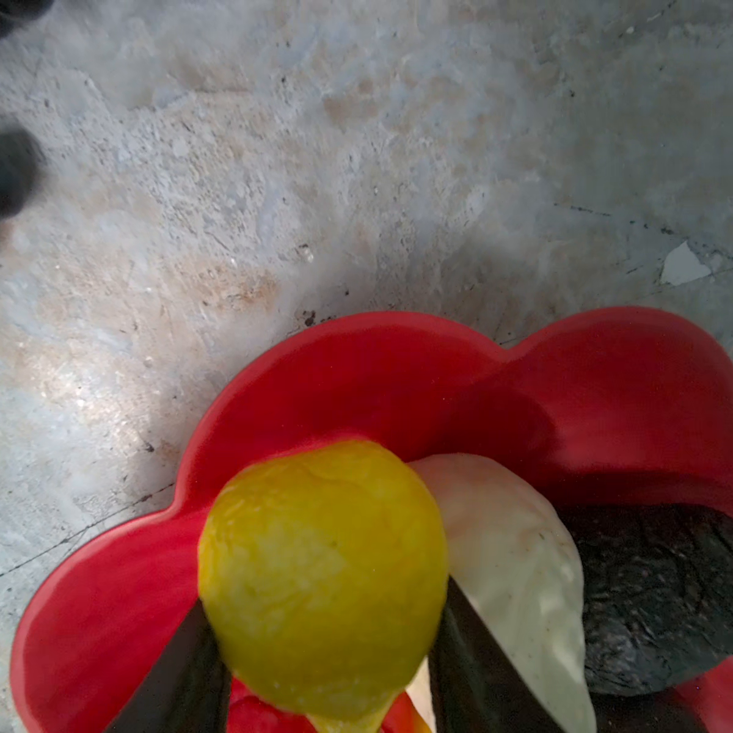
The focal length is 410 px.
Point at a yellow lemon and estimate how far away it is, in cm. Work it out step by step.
Location: (322, 543)
Opposite edges: (212, 509), (434, 637)
Apparent size = sqrt((434 - 212)^2 + (637 - 509)^2) = 256 px
Actual size: about 4.5 cm
Distance = focal length * actual size / apparent size = 410 * 4.5 / 256 = 7.2 cm
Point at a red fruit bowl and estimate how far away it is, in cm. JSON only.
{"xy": [608, 408], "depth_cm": 12.7}
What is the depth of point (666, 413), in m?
0.123
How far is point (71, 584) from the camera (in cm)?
10.2
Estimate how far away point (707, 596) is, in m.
0.120
